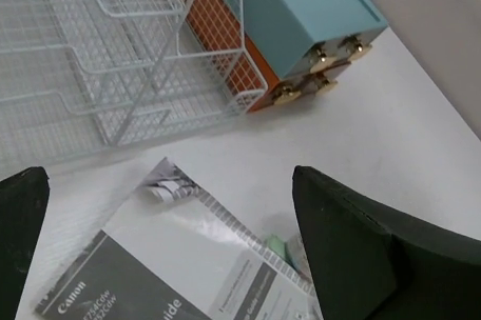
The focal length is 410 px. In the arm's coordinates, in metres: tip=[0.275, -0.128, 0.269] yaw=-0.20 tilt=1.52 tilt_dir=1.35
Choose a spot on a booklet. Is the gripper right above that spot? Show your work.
Booklet: pixel (174, 293)
Where the gripper would land: (64, 316)
Offset right in the picture ≈ 0.098 m
Offset up in the picture ≈ 0.027 m
Picture right, in the arm's axes = (cos(yaw), sin(yaw)) = (cos(-0.20), sin(-0.20)) = (0.980, -0.199)
Picture up, in the arm's axes = (-sin(yaw), cos(yaw)) = (0.199, 0.980)
Move = offset right * picture right + offset up * picture up = 0.098 * (0.980, -0.199) + 0.027 * (0.199, 0.980) = (0.101, 0.007) m
New position = tip + move = (0.275, -0.128) + (0.101, 0.007) = (0.376, -0.121) m
Length of the move = sqrt(0.101^2 + 0.007^2) = 0.101 m
Lined up (within 0.02 m)? 0.101 >= 0.02, so no
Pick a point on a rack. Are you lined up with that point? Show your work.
Rack: pixel (17, 2)
Where the gripper would land: (64, 316)
Offset right in the picture ≈ -0.116 m
Offset up in the picture ≈ 0.351 m
Picture right, in the arm's axes = (cos(yaw), sin(yaw)) = (cos(-0.20), sin(-0.20)) = (0.980, -0.199)
Picture up, in the arm's axes = (-sin(yaw), cos(yaw)) = (0.199, 0.980)
Move = offset right * picture right + offset up * picture up = -0.116 * (0.980, -0.199) + 0.351 * (0.199, 0.980) = (-0.044, 0.367) m
New position = tip + move = (0.275, -0.128) + (-0.044, 0.367) = (0.231, 0.239) m
Length of the move = sqrt((-0.044)^2 + 0.367^2) = 0.370 m
Lined up (within 0.02 m)? 0.370 >= 0.02, so no
